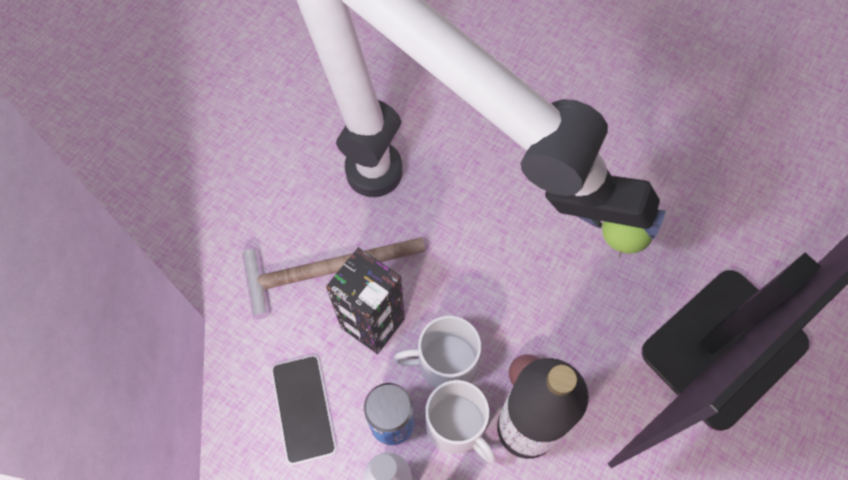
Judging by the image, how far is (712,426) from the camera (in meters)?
1.072

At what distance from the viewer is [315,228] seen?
1213 millimetres

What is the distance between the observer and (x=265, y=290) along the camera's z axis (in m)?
1.156

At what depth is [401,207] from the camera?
4.030 feet

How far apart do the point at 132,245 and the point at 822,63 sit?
3.990 ft

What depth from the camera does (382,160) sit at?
1173mm

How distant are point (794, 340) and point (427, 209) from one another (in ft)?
1.981

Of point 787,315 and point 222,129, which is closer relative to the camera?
point 787,315

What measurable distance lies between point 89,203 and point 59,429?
23.0 cm

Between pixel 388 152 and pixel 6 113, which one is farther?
pixel 388 152

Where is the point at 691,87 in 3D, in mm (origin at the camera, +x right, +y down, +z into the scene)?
(480, -274, 1323)

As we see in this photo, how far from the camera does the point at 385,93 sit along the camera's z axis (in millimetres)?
1321

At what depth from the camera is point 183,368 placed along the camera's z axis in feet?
3.345

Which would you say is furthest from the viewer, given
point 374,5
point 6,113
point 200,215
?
point 200,215

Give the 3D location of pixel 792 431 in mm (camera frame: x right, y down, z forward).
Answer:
(539, 280, 1078)

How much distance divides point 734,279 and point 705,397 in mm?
560

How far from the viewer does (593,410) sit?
109.1 cm

